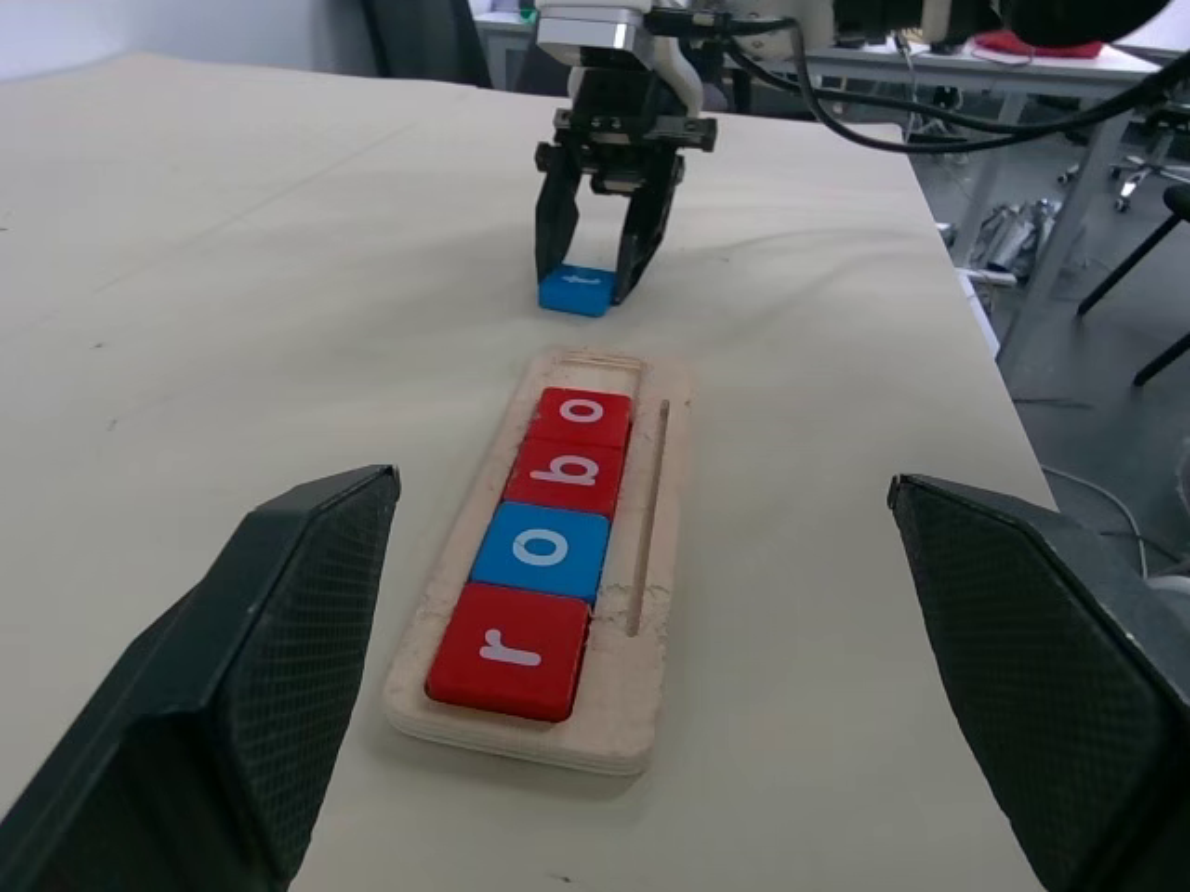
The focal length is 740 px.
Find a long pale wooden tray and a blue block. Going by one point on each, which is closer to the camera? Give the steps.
Long pale wooden tray: at (605, 738), depth ≈ 16.3 cm
Blue block: at (540, 549), depth ≈ 20.1 cm
Compare the depths: 16.3 < 20.1
Closer to the camera: long pale wooden tray
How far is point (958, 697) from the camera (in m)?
0.086
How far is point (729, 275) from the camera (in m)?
0.395
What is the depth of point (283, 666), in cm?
6.7
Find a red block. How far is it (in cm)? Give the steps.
Pixel: (510, 651)
Edges: (443, 638), (579, 663)
Apparent size = √((579 - 443)² + (663 - 638)²) = 138 px
True size ≈ 3.3 cm
Depth = focal length × true size / apparent size = 740 × 3.3 / 138 = 17.7 cm
